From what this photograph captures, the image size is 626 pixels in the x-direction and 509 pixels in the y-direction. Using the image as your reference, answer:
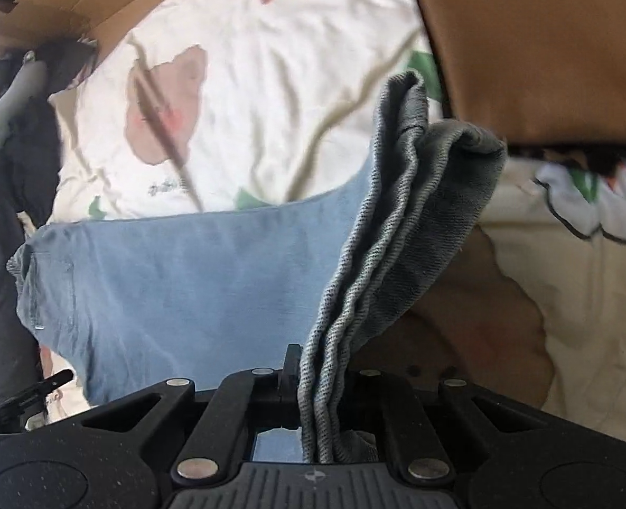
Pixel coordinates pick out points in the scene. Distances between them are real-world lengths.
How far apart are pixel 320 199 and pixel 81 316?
497 millimetres

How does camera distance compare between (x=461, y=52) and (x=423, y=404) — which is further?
(x=461, y=52)

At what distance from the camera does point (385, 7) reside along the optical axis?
308 mm

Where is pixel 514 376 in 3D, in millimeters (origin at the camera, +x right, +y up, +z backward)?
(148, -88, -254)

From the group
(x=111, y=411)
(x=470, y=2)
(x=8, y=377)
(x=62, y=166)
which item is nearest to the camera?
(x=111, y=411)

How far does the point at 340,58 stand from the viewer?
0.34 metres

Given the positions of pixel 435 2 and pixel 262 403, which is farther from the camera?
pixel 435 2

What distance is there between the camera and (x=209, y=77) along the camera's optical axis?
1.432 ft

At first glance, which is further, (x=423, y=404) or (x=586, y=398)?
(x=586, y=398)

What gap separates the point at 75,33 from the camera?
2.278 feet

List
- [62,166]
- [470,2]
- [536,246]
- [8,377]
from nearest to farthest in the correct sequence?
[470,2], [536,246], [62,166], [8,377]

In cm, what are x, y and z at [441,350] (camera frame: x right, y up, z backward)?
(9.6, -7.2, -28.1)

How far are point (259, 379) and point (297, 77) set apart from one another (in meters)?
0.34

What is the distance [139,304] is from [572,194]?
1.645ft

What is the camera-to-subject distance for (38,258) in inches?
26.16

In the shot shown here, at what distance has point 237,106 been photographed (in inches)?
16.13

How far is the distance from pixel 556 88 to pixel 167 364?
1.563ft

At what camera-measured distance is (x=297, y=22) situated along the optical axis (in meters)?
0.37

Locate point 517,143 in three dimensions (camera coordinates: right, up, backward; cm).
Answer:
(13.4, 7.4, -22.9)

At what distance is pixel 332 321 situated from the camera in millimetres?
92

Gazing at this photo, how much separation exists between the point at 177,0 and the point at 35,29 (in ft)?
1.61

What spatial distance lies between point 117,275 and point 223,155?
0.851ft

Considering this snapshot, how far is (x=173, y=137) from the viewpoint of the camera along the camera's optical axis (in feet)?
1.53
